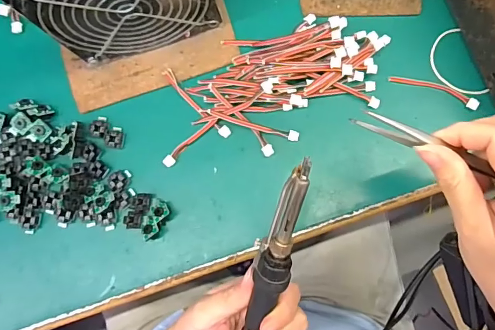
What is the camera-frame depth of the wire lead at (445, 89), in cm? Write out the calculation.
Edge pixels: (390, 76), (478, 107)
True span parallel to the image plane ≈ 7.7 cm
Span in pixels = sqrt((478 - 390)^2 + (107 - 76)^2) = 93 px
Focal length ≈ 410 px
Distance = focal length * true span / span in pixels = 410 * 7.7 / 93 = 33.9 cm
